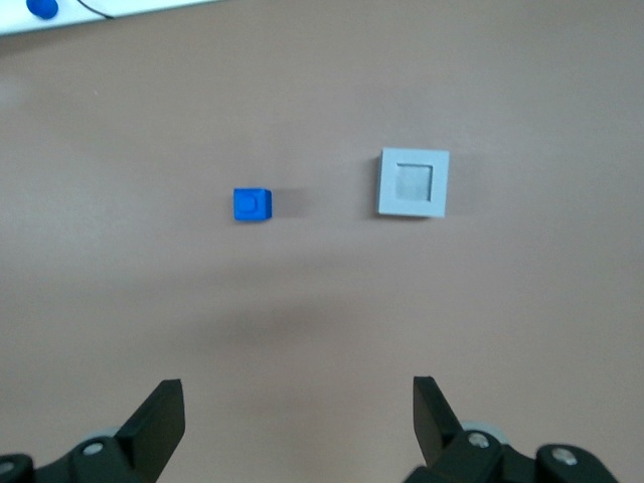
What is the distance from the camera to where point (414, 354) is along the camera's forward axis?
631 mm

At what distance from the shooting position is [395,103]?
60.1 centimetres

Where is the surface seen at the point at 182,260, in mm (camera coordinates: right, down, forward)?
(-238, 30, 641)

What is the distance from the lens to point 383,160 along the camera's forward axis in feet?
1.753

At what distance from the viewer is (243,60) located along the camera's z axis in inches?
23.98

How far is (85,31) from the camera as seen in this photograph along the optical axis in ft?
2.034

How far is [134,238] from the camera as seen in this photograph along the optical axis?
2.112 ft

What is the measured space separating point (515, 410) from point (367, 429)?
244mm

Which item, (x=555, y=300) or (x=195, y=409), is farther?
(x=195, y=409)

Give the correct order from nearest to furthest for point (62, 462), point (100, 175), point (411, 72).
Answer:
point (62, 462)
point (411, 72)
point (100, 175)

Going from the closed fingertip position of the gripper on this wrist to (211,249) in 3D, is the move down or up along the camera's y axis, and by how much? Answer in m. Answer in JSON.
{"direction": "up", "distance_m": 0.042}

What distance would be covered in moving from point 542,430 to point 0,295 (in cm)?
94.5

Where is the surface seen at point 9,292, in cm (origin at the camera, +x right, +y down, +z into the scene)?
(-54.9, 8.7, 66.5)

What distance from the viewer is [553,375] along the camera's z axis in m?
0.620

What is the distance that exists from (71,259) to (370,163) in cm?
52.7

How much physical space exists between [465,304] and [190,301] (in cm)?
45.0

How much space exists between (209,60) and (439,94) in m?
0.364

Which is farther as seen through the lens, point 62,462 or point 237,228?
point 237,228

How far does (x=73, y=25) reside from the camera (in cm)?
62.0

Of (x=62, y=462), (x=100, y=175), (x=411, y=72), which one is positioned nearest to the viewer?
(x=62, y=462)

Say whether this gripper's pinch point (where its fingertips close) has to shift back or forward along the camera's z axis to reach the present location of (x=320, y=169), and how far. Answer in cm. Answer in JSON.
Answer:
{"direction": "forward", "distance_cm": 46.1}

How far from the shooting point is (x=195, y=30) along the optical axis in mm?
610

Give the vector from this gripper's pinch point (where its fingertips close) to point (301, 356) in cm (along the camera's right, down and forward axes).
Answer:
(-3.2, 13.7, 48.7)

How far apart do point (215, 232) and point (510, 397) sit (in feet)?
1.809

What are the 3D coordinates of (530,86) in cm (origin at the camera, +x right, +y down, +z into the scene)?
(31.2, -23.8, 58.6)

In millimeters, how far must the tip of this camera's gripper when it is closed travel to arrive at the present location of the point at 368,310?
485
